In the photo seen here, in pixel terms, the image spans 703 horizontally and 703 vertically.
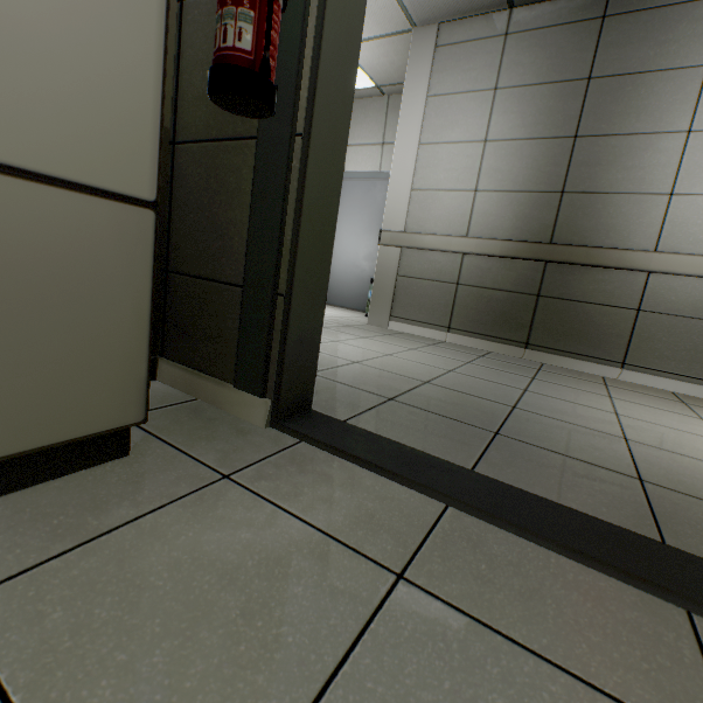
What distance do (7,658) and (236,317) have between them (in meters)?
1.00

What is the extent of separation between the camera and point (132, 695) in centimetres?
48

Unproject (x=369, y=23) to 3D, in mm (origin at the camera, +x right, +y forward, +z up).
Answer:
(201, 4062, 3614)

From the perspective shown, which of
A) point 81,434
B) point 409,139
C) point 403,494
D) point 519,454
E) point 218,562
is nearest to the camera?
point 218,562

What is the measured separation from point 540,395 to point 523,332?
5.23 ft

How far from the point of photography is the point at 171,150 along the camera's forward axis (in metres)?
1.45

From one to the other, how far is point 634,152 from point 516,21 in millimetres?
1731

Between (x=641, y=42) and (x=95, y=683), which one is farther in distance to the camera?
(x=641, y=42)

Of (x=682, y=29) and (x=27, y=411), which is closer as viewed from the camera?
(x=27, y=411)

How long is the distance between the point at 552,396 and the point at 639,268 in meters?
1.78

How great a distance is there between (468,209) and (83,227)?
152 inches

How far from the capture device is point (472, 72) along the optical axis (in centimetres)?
379

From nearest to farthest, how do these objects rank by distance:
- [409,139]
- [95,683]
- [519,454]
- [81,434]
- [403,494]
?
[95,683]
[81,434]
[403,494]
[519,454]
[409,139]

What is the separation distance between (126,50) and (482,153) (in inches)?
152

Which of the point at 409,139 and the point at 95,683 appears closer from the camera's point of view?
the point at 95,683

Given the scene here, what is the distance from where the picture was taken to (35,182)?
67 centimetres

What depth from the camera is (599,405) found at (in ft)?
7.62

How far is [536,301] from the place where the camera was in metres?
3.69

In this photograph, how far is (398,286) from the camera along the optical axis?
444 centimetres

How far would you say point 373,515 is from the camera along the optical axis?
0.91m

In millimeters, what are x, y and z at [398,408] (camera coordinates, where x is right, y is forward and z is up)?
(218, 1717, -259)

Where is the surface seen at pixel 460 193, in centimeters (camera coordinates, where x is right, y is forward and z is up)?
(117, 397, 170)

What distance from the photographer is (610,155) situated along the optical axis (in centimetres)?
328
